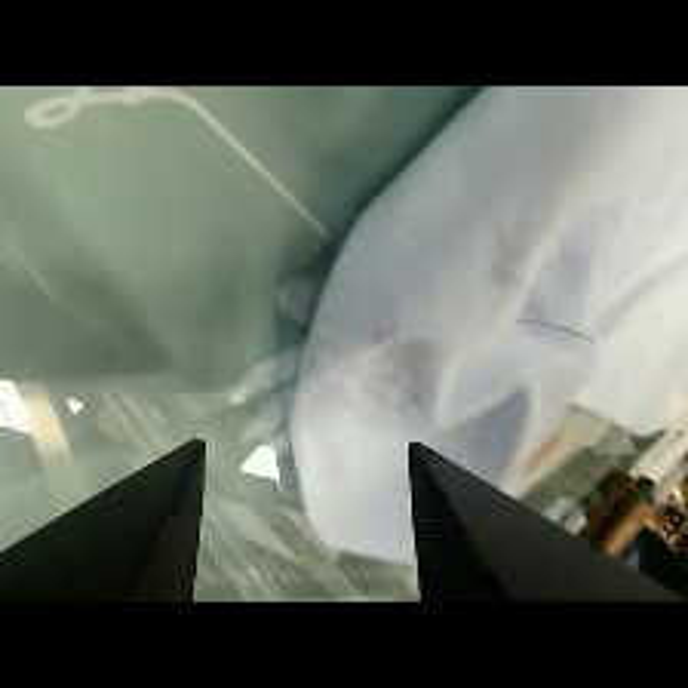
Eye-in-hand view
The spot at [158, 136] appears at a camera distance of 13.2 cm.
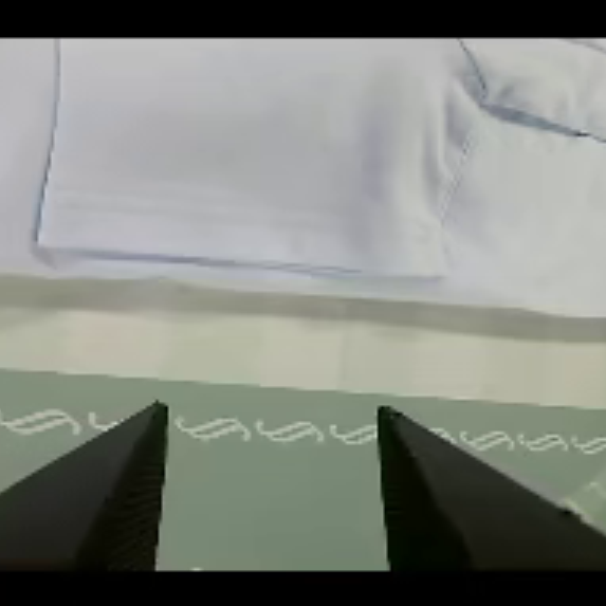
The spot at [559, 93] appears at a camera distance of 38.7 cm.
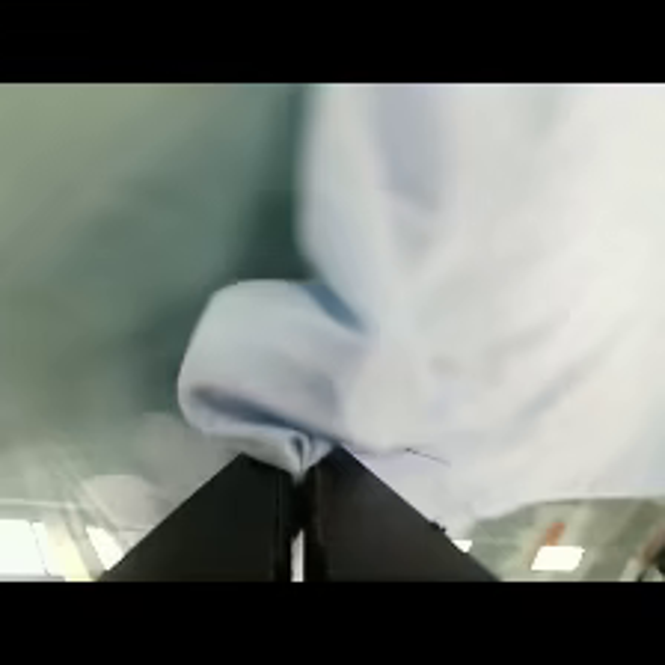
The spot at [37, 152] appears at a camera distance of 14.2 cm.
